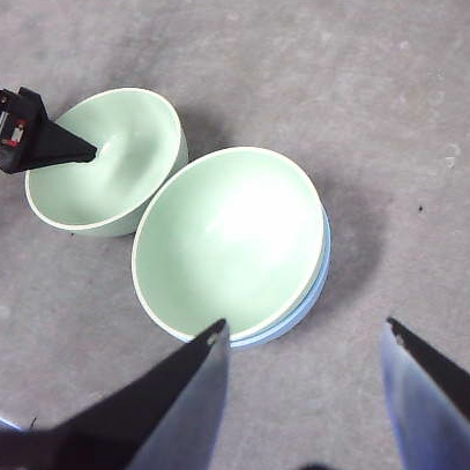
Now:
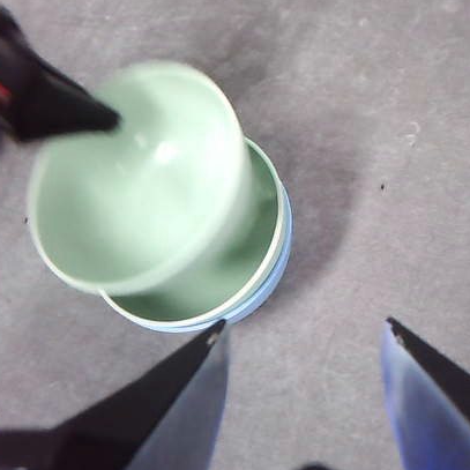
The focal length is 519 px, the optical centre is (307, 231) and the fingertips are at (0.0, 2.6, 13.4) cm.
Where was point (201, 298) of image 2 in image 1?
[243, 316]
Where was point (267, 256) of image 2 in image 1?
[306, 276]
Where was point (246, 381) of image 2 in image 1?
[281, 399]
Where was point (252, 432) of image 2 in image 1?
[286, 451]
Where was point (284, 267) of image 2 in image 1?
[322, 287]
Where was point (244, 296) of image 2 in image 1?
[282, 314]
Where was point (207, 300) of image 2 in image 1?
[248, 318]
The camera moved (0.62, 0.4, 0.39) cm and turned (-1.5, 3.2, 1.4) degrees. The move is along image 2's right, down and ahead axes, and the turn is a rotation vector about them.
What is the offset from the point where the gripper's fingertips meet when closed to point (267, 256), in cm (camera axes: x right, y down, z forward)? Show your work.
Same point in image 1: (306, 276)
Lens distortion: small
Without the rotation = (306, 276) rotated by (1.5, -3.2, -1.4) degrees = (278, 263)
Shift in x = 278 - 267 = 11 px
Pixels from centre = 278 - 307 = -29 px
Depth = (focal length × move right - pixels from centre × move ahead) / shift = (519 × 0.62 - (-29) × 0.39) / 11 = (321.78 - (-11.31)) / 11 = 333.09 / 11 = 30.3 cm
Right of the camera = (x - centre x) × depth / focal length = (267 - 307) × 30.3 / 519 = -2.3 cm
Down from the camera = (y - centre y) × depth / focal length = (256 - 231) × 30.3 / 519 = 1.5 cm
From the fingertips = (right, down, depth) - fingertips = (-2.3, 1.5, 30.3) - (0.0, 2.6, 13.4) = (-2.3, -1.1, 16.9) cm
Between the fingers? no
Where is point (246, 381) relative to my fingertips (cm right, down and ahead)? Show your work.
Same point in image 1: (281, 399)
Lens distortion: small
Without the rotation = (281, 399) rotated by (1.5, -3.2, -1.4) degrees = (256, 386)
Shift in x = 256 - 246 = 10 px
Pixels from centre = 256 - 307 = -51 px
Depth = (focal length × move right - pixels from centre × move ahead) / shift = (519 × 0.62 - (-51) × 0.39) / 10 = (321.78 - (-19.89)) / 10 = 341.67 / 10 = 34.2 cm
Right of the camera = (x - centre x) × depth / focal length = (246 - 307) × 34.2 / 519 = -4.0 cm
Down from the camera = (y - centre y) × depth / focal length = (381 - 231) × 34.2 / 519 = 9.9 cm
From the fingertips = (right, down, depth) - fingertips = (-4.0, 9.9, 34.2) - (0.0, 2.6, 13.4) = (-4.0, 7.3, 20.8) cm
Between the fingers? no
